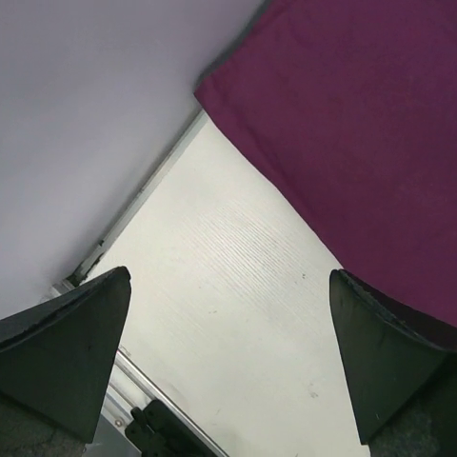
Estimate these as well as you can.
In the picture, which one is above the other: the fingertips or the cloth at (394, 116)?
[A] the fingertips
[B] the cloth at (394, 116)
[B] the cloth at (394, 116)
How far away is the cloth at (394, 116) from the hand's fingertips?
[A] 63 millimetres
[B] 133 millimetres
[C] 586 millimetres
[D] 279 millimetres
[D] 279 millimetres
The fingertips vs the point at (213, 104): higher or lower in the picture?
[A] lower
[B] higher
[A] lower
